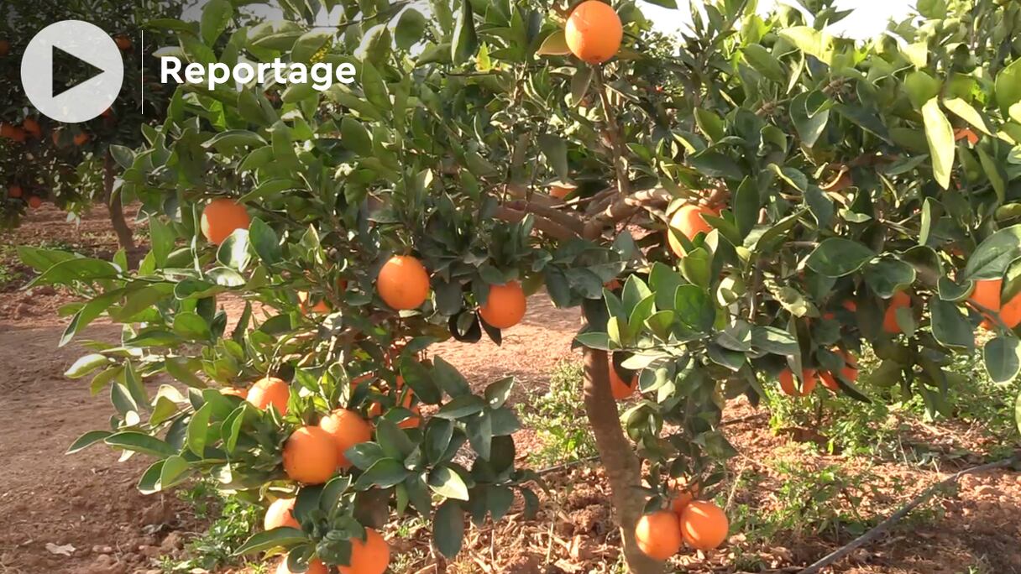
> The orange fruit at (346, 432): how wide? Measure in metres.
0.07 m
> What's the end-to-end length of the green leaf at (939, 141)? Measure in metres.
0.10 m
> For this image, determine the depth of the tree trunk at (615, 459). Measure in metres.
2.15 m
> Which is further off, the green leaf at (939, 141) or the orange fruit at (346, 432)?
the orange fruit
